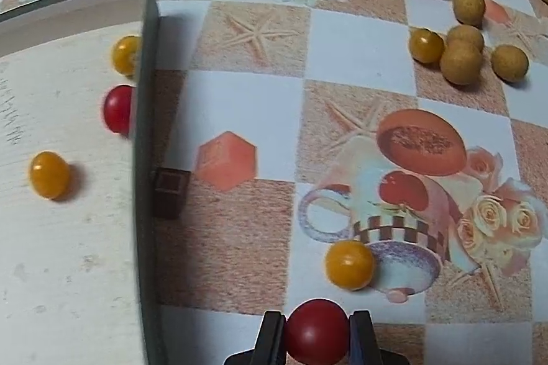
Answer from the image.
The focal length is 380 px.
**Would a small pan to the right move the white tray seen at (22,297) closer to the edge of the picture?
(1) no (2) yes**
2

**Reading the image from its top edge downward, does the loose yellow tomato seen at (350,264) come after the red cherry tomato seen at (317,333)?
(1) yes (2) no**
2

